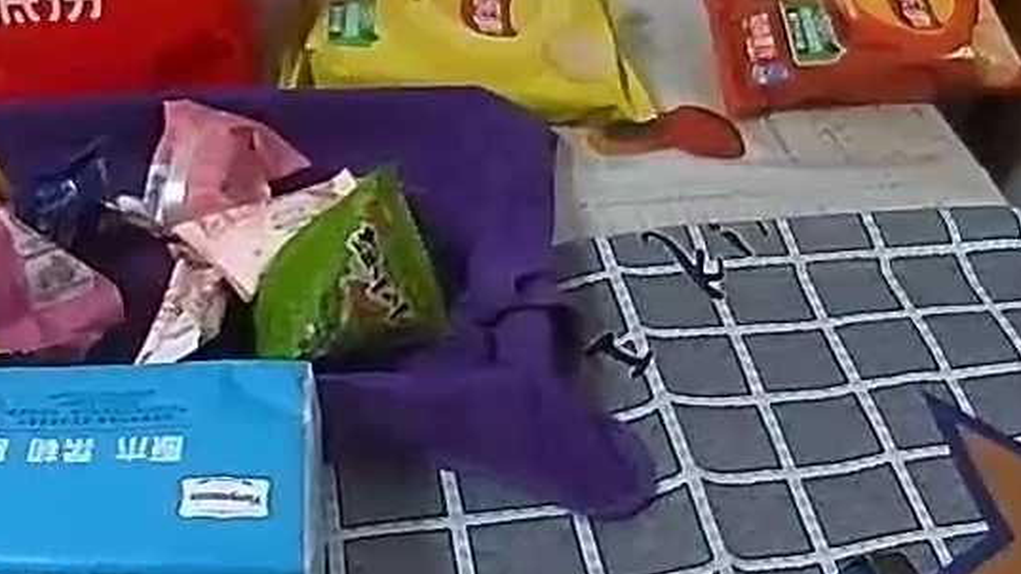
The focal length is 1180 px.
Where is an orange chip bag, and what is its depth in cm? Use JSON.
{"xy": [860, 23], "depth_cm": 61.7}
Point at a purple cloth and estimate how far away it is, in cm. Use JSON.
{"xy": [508, 204], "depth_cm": 49.8}
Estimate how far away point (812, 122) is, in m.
0.61
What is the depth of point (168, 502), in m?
0.34
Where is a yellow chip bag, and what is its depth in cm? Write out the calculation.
Position in the image: (470, 42)
Edge pixels: (306, 6), (637, 69)
Span in pixels = √((637 - 306)² + (69 - 6)²) = 337 px
True span ≈ 17.7 cm
Depth = focal length × true span / span in pixels = 1180 × 17.7 / 337 = 62.0 cm
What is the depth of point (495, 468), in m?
0.41
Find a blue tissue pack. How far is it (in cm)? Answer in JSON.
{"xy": [90, 498], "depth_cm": 33.6}
